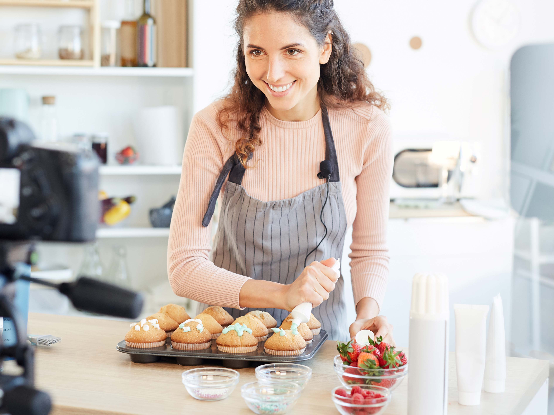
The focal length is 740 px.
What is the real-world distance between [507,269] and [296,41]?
209 centimetres

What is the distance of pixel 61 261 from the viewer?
3.32m

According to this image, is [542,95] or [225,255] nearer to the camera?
[225,255]

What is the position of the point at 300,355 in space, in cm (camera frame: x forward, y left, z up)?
(137, -4, -27)

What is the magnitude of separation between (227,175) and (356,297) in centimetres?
42

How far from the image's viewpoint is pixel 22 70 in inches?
119

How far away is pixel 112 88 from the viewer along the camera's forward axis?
333 centimetres

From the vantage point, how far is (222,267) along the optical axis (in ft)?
5.93

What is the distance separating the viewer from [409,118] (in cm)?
359

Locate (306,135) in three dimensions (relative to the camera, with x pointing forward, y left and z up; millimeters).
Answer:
(1770, -70, 174)

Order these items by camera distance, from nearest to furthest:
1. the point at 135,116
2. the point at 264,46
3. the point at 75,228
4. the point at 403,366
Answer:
1. the point at 75,228
2. the point at 403,366
3. the point at 264,46
4. the point at 135,116

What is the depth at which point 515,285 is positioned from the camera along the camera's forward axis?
149 inches

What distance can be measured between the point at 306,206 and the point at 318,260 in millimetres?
134

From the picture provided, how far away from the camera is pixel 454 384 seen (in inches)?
52.3

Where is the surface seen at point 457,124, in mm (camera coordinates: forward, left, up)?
(3635, -897, 412)

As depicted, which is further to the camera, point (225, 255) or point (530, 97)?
point (530, 97)

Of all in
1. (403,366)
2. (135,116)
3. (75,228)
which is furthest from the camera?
(135,116)

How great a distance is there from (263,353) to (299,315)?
96mm

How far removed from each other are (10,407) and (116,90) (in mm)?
2801

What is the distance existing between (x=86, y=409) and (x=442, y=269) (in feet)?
7.42

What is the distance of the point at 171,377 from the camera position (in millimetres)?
1365

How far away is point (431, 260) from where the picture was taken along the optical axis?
3.22m
